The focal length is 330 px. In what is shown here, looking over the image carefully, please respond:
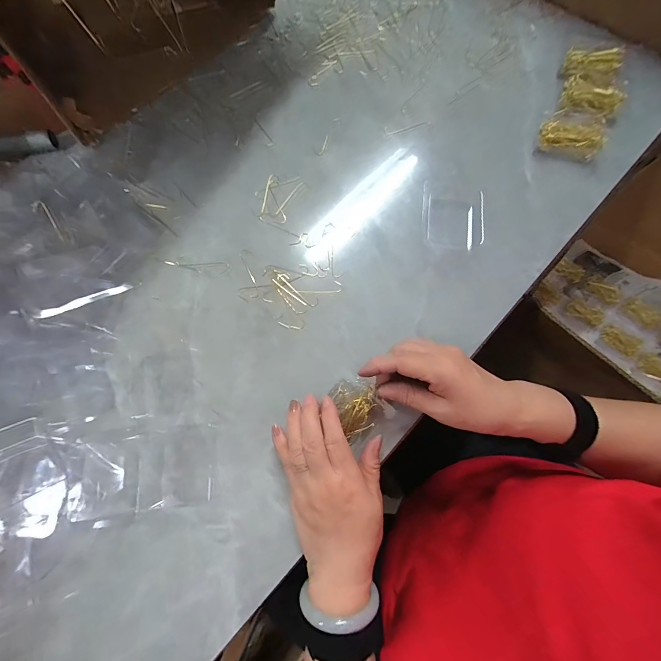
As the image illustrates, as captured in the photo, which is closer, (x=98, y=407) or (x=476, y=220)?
(x=98, y=407)

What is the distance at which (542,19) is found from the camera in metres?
0.499

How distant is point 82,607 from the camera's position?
311 mm

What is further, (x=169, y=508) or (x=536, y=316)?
(x=536, y=316)

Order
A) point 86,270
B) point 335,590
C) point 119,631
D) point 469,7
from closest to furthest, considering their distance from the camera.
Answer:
1. point 335,590
2. point 119,631
3. point 86,270
4. point 469,7

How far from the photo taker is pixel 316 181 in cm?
42.5

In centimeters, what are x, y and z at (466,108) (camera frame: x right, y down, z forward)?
(18.5, -30.1, 45.0)

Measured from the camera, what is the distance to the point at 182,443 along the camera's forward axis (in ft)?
1.109

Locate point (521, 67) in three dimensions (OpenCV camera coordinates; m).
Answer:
(0.275, -0.378, 0.477)

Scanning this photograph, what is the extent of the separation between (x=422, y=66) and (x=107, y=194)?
0.473 meters

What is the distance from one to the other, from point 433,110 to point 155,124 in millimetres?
385

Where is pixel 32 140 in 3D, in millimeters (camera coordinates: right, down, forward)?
(-392, -250, 436)

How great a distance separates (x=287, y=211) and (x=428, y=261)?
0.603 ft

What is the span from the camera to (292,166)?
435 mm

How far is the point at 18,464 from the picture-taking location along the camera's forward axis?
1.081ft

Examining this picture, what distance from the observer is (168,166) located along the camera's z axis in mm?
443

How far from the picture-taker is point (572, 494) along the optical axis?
0.248 m

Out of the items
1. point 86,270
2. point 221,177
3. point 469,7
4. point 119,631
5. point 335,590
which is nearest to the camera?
point 335,590

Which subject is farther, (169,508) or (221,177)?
(221,177)

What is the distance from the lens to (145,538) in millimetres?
318

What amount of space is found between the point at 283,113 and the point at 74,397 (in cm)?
44.4

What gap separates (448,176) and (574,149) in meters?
0.161

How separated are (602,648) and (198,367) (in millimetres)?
360
